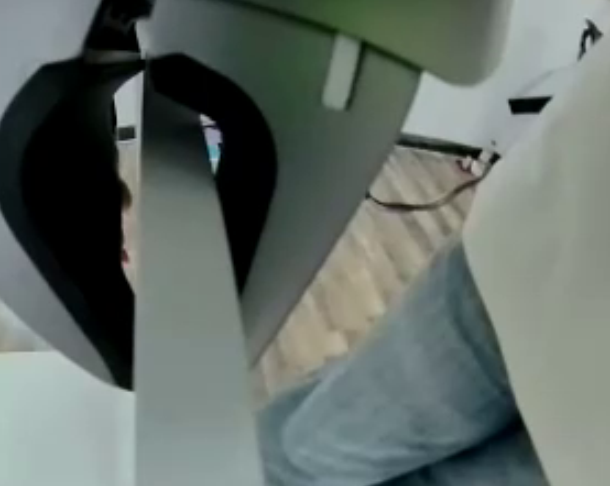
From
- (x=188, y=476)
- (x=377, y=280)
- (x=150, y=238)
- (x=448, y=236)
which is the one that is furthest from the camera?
(x=448, y=236)

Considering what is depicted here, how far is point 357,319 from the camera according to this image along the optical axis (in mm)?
1118

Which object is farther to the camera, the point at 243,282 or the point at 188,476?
the point at 243,282

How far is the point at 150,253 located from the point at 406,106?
5.7 centimetres

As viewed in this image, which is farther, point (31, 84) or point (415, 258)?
point (415, 258)

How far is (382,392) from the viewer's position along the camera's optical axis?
0.32 m

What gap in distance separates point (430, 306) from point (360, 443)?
0.538 ft

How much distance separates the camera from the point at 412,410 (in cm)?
29.5

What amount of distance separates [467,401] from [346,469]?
181 millimetres

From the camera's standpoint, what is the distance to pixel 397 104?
0.06 meters

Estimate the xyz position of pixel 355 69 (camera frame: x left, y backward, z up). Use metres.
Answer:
(-0.010, -0.059, 0.029)

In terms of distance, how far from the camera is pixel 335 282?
1201mm

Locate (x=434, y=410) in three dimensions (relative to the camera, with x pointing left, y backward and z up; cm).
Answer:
(-12.2, -28.1, -13.6)

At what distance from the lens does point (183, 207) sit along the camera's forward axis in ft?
0.26

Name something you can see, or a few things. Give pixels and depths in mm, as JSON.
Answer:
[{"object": "thin grey backrest rail", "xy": [188, 392], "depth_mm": 52}, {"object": "trouser leg", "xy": [421, 436], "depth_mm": 292}]

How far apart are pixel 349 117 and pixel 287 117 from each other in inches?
0.43

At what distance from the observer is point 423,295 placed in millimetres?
310

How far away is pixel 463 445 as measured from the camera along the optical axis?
0.28 m
